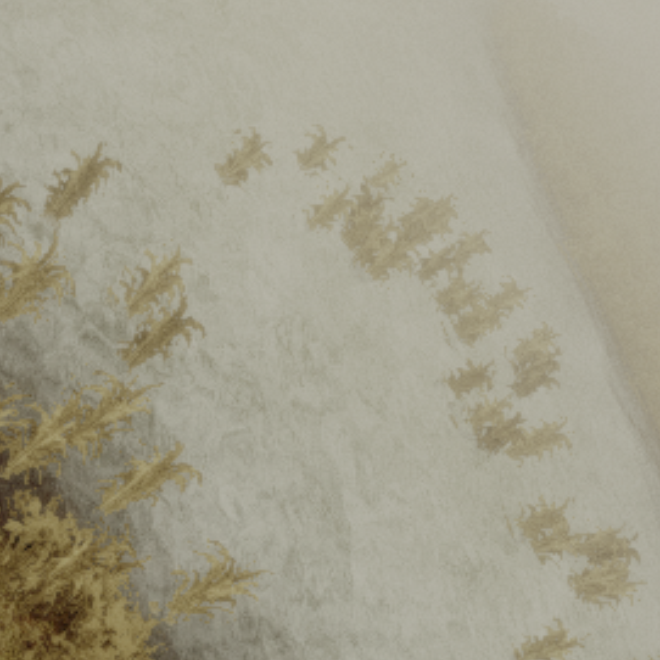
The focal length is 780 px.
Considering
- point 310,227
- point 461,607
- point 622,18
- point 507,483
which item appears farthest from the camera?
point 622,18

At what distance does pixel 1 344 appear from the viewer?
15.9ft

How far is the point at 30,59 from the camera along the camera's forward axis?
7.01 meters

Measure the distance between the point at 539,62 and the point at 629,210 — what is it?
4.27m

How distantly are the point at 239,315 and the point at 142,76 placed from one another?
9.54 feet

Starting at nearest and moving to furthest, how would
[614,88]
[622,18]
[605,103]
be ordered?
[605,103], [614,88], [622,18]

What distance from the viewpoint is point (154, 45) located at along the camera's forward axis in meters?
9.06

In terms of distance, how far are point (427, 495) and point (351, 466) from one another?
4.05ft

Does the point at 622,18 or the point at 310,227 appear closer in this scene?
the point at 310,227

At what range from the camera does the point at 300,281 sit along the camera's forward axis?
864 cm

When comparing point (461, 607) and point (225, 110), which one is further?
point (225, 110)

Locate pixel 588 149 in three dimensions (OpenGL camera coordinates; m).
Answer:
(5.77, 3.91, -20.19)

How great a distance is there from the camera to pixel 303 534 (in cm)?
623

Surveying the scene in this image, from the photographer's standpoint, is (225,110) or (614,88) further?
(614,88)

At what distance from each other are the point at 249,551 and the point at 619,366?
11.2m

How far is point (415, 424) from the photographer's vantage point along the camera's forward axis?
29.1ft

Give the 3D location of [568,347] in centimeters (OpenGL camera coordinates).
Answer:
(386, -43, -1384)

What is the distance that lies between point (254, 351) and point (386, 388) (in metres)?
2.10

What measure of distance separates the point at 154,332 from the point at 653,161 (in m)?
24.2

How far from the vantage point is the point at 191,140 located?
8523 millimetres

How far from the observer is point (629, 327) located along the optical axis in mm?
16016

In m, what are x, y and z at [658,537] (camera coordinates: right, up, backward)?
(4.88, -3.23, -12.25)
